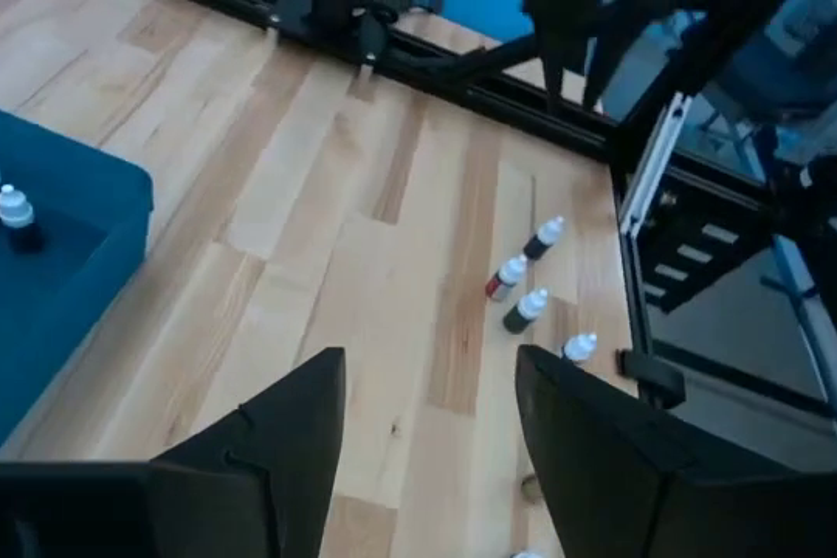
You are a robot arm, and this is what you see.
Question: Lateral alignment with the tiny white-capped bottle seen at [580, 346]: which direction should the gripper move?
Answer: Right.

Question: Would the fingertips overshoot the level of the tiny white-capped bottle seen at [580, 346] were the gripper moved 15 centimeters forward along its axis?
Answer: No.

